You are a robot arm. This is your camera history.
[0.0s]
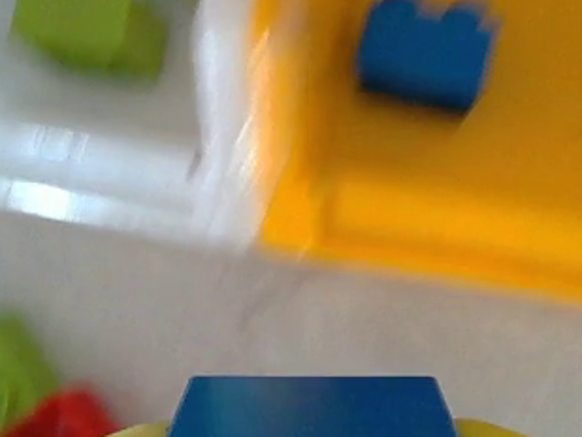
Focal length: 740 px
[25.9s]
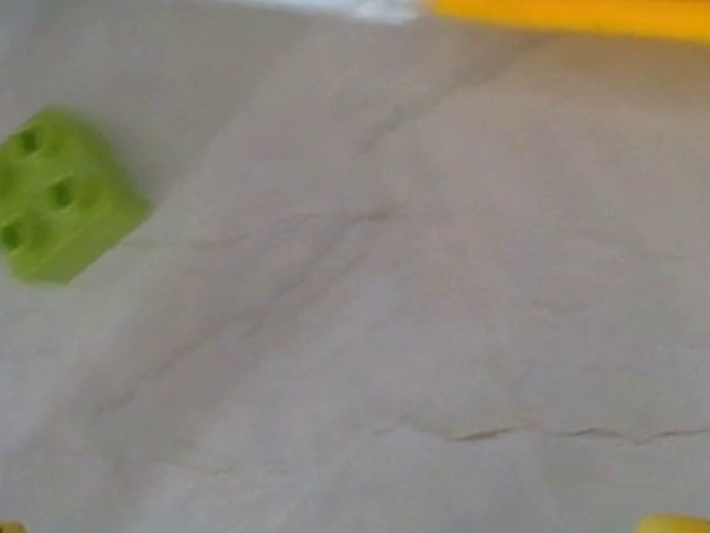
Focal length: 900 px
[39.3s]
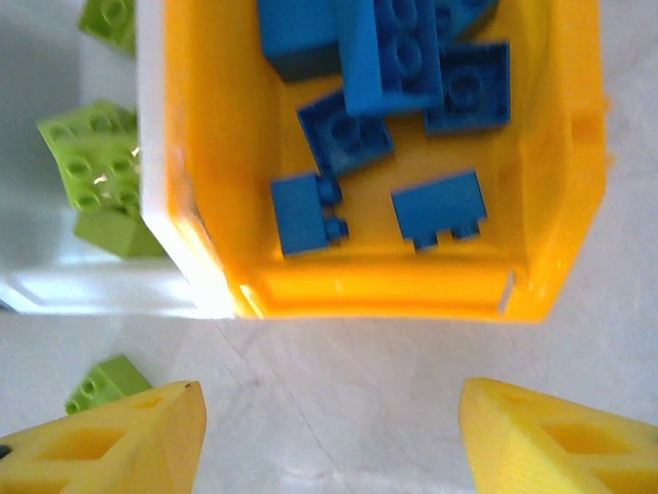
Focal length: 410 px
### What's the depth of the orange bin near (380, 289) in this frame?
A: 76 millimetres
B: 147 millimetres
B: 147 millimetres

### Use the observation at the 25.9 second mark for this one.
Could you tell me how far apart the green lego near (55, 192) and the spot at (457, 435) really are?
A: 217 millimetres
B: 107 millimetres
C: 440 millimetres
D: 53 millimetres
B: 107 millimetres

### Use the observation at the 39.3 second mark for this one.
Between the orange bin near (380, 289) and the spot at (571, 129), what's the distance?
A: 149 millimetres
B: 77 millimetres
B: 77 millimetres

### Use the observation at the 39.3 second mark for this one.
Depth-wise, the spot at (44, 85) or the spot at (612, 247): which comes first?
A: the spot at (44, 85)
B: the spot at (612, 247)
B: the spot at (612, 247)

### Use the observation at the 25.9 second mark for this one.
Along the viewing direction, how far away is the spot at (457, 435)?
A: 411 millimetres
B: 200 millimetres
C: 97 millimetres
B: 200 millimetres

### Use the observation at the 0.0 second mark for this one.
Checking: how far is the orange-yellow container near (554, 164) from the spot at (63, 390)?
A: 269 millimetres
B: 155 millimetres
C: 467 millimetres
B: 155 millimetres

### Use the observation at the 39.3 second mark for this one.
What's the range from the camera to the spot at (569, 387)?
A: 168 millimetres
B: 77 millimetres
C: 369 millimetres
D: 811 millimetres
A: 168 millimetres

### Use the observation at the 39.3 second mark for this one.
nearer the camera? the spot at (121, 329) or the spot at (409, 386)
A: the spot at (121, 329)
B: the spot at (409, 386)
B: the spot at (409, 386)

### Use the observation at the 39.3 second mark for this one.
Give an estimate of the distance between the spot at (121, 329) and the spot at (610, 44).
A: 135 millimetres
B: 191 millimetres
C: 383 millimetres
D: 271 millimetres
D: 271 millimetres

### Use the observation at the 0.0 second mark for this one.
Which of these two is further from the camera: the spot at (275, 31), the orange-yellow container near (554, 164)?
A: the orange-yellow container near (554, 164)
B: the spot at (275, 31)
A: the orange-yellow container near (554, 164)

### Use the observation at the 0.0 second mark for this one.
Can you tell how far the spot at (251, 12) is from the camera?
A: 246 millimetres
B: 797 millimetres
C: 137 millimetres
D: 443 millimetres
C: 137 millimetres

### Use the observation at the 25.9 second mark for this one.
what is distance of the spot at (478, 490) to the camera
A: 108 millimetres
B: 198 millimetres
B: 198 millimetres

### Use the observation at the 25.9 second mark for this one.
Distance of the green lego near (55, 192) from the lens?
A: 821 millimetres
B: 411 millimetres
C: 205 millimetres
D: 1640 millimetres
C: 205 millimetres

